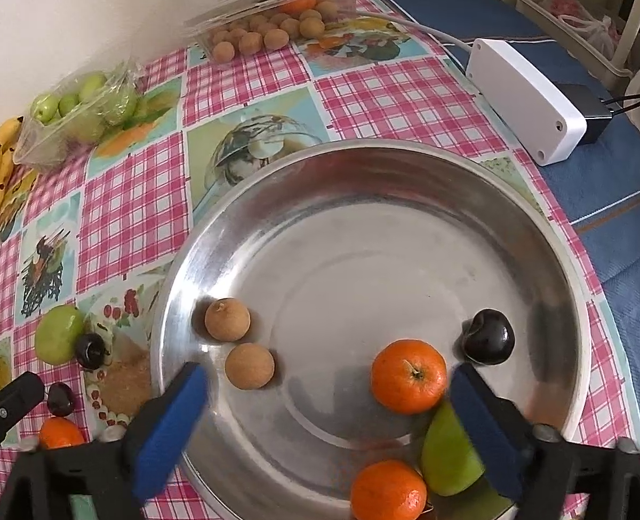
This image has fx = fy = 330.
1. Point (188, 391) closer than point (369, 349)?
Yes.
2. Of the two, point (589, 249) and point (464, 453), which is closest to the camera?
Point (464, 453).
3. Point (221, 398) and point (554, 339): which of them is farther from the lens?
Point (221, 398).
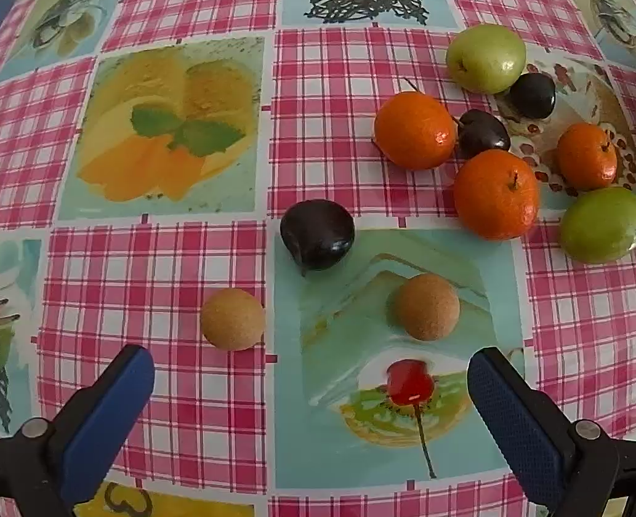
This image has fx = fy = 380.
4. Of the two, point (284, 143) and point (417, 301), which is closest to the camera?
Point (417, 301).
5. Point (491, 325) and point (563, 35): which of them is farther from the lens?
Point (563, 35).
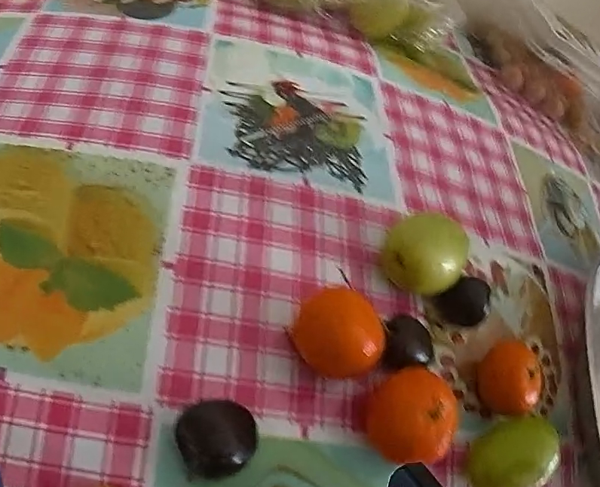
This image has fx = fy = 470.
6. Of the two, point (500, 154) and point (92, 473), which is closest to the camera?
Point (92, 473).
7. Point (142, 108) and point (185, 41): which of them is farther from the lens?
Point (185, 41).
